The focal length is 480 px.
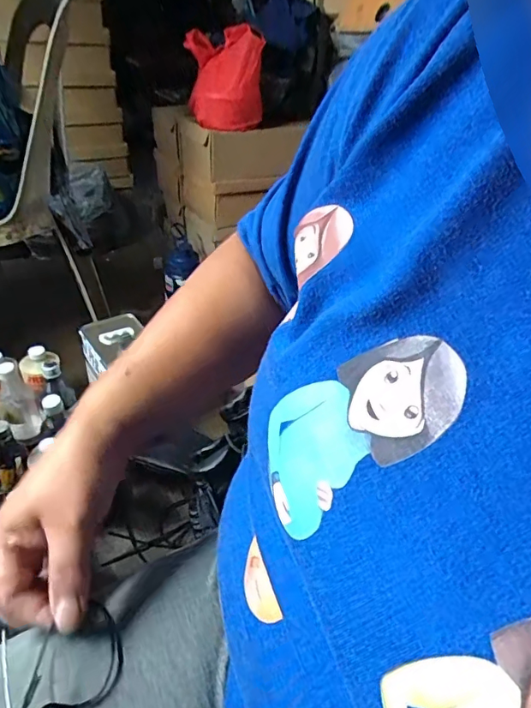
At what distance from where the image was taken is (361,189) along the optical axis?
0.694 feet

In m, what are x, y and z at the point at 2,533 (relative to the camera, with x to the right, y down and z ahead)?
(-0.156, 0.106, 0.287)

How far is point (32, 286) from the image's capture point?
1607mm

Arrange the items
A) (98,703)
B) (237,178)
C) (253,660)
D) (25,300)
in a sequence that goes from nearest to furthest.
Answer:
(253,660) < (98,703) < (237,178) < (25,300)

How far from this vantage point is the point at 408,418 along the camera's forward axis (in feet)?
0.54

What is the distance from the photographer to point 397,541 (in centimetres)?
15.0

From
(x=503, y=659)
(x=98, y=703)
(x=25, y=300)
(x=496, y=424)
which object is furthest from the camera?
(x=25, y=300)

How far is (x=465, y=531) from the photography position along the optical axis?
0.467ft

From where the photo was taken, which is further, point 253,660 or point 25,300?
point 25,300

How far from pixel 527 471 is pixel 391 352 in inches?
2.33

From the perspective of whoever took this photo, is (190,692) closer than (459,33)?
No

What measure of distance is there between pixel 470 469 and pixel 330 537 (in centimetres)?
5.1

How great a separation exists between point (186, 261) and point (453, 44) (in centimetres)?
95.0

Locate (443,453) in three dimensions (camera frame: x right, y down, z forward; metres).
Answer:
(0.057, 0.032, 0.156)

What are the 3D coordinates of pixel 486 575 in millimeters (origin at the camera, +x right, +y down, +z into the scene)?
(61, 61, 134)

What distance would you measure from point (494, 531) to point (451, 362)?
2.18 inches

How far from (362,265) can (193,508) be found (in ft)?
2.25

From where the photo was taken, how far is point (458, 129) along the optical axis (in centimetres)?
17.8

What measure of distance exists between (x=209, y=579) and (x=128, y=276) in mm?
1296

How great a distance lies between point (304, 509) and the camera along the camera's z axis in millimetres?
175

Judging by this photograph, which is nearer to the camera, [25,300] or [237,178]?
[237,178]

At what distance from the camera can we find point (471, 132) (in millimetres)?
174

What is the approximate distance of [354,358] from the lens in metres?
0.18
